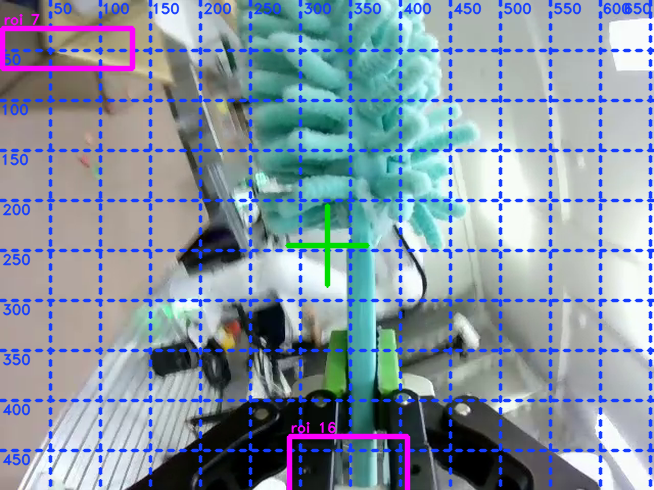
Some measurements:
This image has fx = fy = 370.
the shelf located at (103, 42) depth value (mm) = 375
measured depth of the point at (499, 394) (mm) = 2678
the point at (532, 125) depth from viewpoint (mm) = 2056
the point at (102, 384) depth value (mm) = 602
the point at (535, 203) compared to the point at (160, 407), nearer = point at (160, 407)
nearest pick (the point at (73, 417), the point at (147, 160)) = point at (73, 417)
